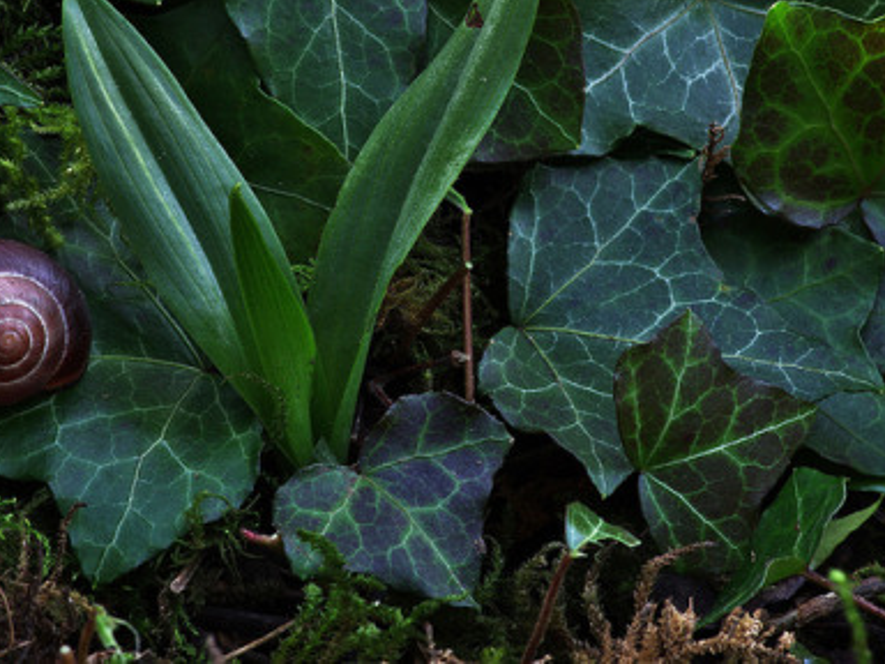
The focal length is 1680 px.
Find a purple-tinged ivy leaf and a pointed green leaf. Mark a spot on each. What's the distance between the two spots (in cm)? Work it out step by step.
Purple-tinged ivy leaf: at (701, 439), depth ≈ 20.3 cm
Pointed green leaf: at (420, 157), depth ≈ 19.9 cm
Gap across the image ≈ 4.8 cm
Depth gap = 20.3 − 19.9 = 0.4 cm
Straight-line distance = √(gap across the image² + depth gap²) = √(4.8² + 0.4²) = 4.8 cm
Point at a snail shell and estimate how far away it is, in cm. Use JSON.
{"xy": [1, 323], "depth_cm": 19.7}
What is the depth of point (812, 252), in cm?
22.6
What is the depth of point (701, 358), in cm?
20.3
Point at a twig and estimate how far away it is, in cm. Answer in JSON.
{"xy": [469, 307], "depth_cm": 21.9}
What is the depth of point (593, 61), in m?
0.226
